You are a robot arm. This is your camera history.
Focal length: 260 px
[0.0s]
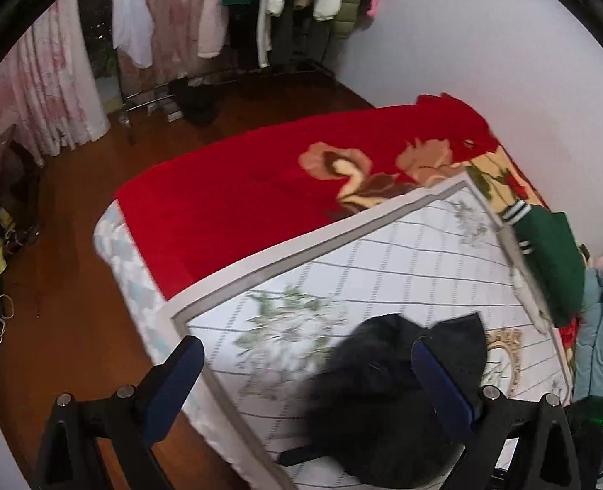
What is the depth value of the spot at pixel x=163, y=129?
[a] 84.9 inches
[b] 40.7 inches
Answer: [b] 40.7 inches
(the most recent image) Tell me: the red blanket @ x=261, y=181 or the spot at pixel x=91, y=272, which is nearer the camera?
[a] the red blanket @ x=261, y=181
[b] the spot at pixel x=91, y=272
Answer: [a] the red blanket @ x=261, y=181
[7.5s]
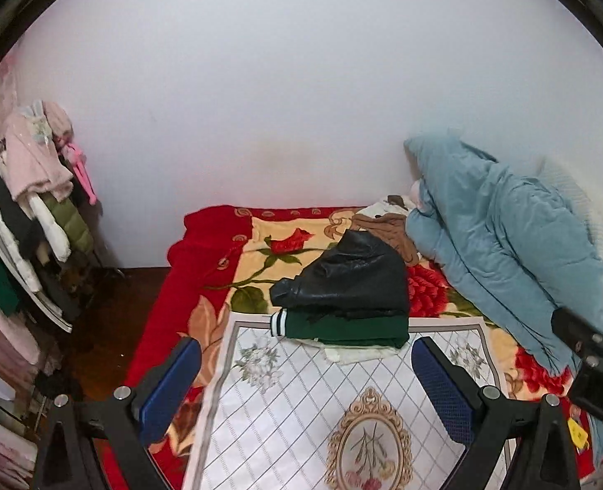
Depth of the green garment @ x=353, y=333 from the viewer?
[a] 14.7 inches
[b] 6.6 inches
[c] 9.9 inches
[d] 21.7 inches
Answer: [d] 21.7 inches
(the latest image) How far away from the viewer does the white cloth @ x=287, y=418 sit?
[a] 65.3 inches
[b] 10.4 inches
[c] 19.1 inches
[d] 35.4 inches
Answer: [c] 19.1 inches
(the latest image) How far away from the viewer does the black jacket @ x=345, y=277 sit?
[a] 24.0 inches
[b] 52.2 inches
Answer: [a] 24.0 inches
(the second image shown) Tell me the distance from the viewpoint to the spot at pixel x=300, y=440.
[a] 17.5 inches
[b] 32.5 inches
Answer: [a] 17.5 inches
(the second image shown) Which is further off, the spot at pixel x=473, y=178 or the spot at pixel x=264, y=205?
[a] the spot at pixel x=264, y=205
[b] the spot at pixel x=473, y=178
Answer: [a] the spot at pixel x=264, y=205
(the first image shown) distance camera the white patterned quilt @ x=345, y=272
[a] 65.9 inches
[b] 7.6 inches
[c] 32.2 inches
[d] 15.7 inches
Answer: [d] 15.7 inches
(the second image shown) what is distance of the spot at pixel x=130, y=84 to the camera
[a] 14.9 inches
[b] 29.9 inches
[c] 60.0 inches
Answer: [b] 29.9 inches
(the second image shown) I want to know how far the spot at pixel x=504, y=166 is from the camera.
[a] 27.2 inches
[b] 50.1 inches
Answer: [a] 27.2 inches
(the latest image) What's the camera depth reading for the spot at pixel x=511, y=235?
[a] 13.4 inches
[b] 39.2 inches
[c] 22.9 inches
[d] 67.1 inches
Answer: [c] 22.9 inches
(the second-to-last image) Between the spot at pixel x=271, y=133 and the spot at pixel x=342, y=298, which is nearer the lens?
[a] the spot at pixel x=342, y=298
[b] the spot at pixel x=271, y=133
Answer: [a] the spot at pixel x=342, y=298
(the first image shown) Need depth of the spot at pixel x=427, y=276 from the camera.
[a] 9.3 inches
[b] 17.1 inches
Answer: [b] 17.1 inches
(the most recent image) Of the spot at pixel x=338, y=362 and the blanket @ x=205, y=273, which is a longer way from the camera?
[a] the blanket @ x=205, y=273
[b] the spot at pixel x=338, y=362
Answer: [a] the blanket @ x=205, y=273
